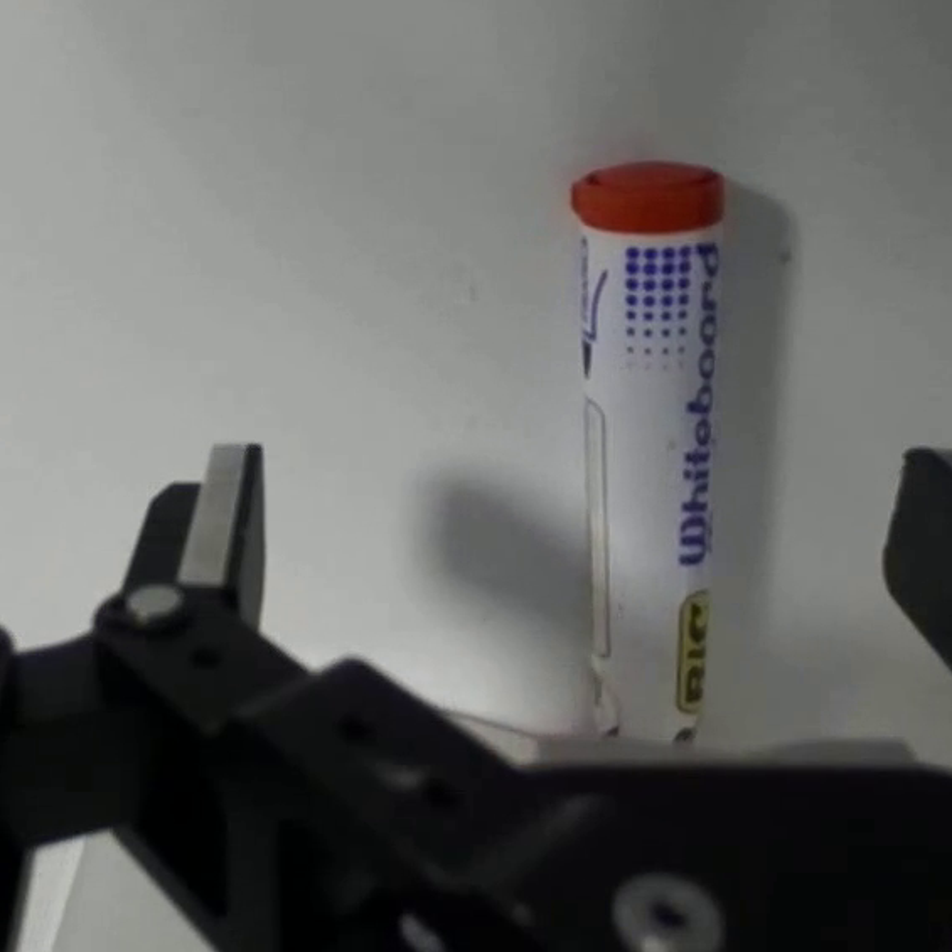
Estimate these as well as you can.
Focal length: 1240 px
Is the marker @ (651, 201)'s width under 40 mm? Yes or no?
yes

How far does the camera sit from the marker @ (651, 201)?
7.0 in

